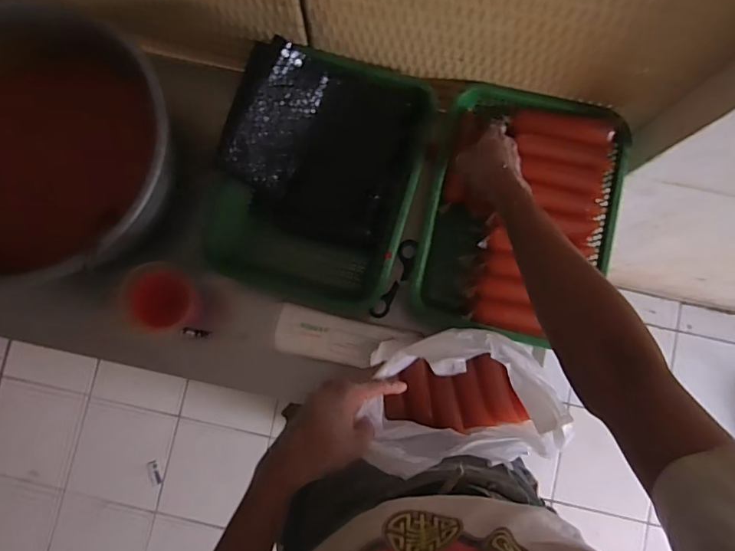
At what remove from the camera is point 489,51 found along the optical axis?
617mm

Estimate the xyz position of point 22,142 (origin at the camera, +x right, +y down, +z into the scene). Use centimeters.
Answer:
(-47.6, -18.3, 64.4)

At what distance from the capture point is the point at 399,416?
2.167ft

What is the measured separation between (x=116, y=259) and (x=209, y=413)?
98.0 centimetres

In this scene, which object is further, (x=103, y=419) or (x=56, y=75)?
(x=103, y=419)

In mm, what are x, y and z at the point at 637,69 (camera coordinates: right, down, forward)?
(337, -258, 593)

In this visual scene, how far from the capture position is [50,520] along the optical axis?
4.677 ft

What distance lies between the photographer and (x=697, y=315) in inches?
59.20

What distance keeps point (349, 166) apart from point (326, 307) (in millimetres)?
214

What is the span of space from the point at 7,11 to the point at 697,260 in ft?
4.86

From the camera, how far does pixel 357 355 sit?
695mm

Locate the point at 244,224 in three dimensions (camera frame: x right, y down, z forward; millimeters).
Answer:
(-183, -75, 695)

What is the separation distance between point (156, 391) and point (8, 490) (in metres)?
0.53

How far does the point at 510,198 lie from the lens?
521mm

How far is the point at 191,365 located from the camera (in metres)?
0.73

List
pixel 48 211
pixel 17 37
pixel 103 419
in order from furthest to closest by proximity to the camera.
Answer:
1. pixel 103 419
2. pixel 48 211
3. pixel 17 37

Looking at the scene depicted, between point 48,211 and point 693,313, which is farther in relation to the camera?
point 693,313

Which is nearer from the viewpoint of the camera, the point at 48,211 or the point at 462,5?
the point at 462,5

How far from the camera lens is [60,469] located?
1.45 m

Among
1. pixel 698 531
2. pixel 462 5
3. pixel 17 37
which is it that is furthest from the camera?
pixel 17 37

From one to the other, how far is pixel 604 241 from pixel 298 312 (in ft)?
1.47

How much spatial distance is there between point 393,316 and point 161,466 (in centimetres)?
114.5

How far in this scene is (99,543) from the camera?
4.662 feet
